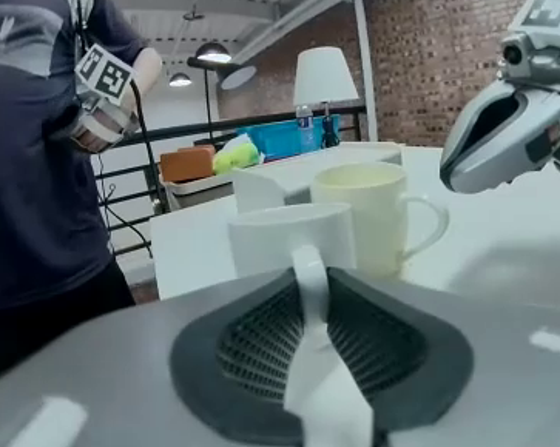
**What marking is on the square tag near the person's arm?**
A black and white blocky pattern

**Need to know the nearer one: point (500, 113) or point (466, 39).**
point (500, 113)

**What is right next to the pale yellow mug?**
A white mug is right next to the pale yellow mug.

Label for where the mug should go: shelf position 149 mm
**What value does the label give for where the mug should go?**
The label gives 149 mm for where the mug should go.

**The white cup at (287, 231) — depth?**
12.3 cm

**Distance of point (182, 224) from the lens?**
39.1 cm

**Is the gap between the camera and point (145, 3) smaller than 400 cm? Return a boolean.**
true

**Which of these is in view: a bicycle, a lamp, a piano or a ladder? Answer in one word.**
Lamp

